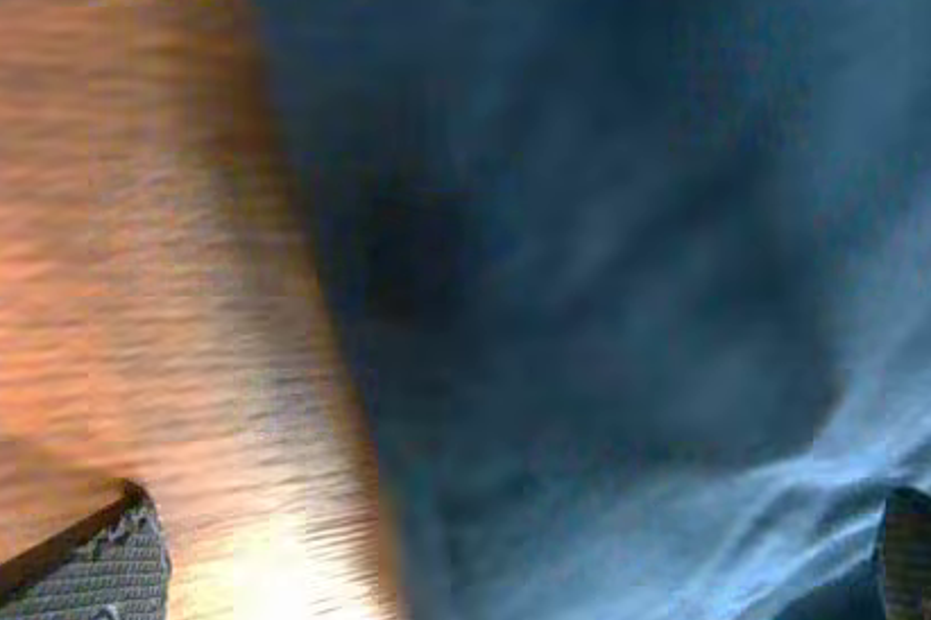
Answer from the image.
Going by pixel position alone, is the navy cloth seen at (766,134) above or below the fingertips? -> above
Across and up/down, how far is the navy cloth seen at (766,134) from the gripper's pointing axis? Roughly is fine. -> right by 0.04 m; up by 0.04 m
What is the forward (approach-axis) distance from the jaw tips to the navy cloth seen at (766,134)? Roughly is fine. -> 0.04 m
